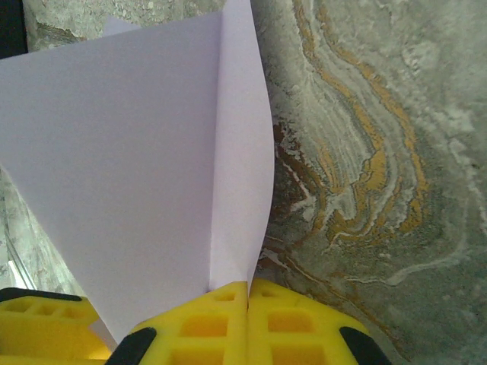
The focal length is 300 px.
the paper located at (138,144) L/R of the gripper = left
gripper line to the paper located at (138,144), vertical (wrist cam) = 41 millimetres up
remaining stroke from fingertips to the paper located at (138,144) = 27 millimetres
